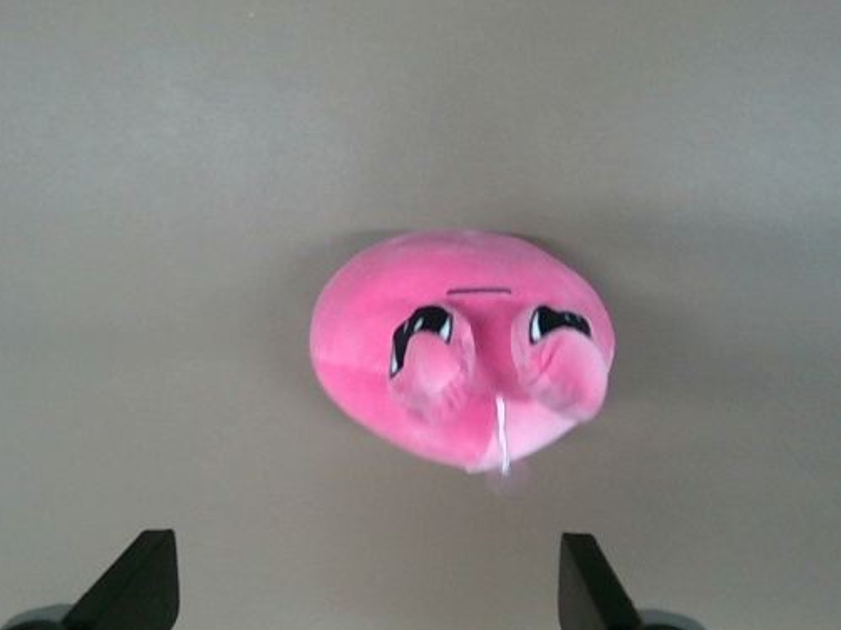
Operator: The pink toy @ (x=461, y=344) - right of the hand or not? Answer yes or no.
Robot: yes
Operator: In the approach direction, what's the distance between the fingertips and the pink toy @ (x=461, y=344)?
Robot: About 15.1 centimetres along the axis.
